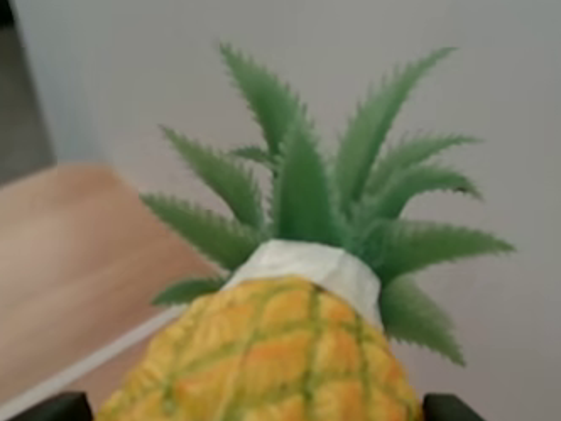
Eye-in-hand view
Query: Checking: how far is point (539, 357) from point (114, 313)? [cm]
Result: About 28.2 cm apart.
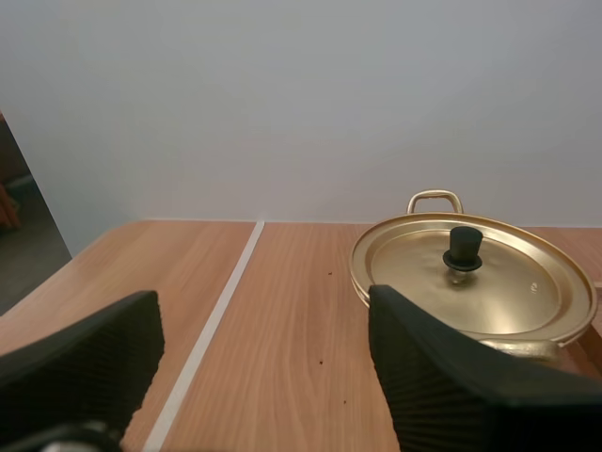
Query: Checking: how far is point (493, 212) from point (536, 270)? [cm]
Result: About 21.0 cm apart.
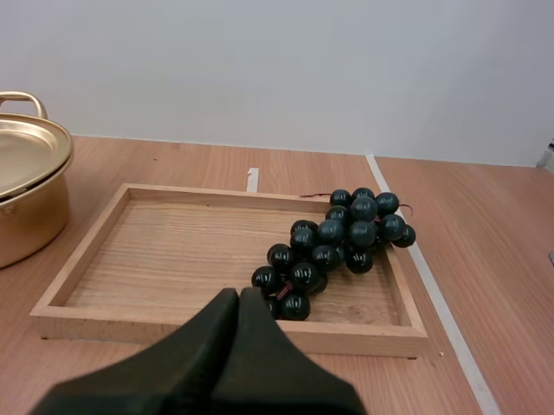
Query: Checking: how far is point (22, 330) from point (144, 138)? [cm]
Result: About 30.9 cm apart.
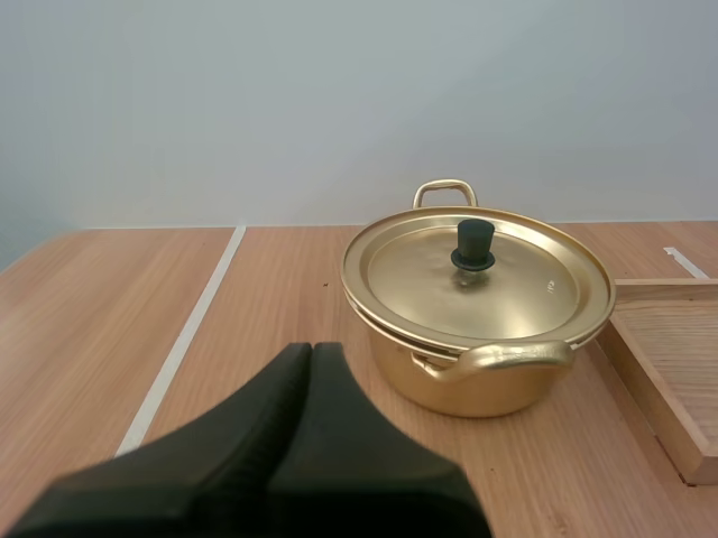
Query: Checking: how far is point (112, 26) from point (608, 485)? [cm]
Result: About 52.1 cm apart.
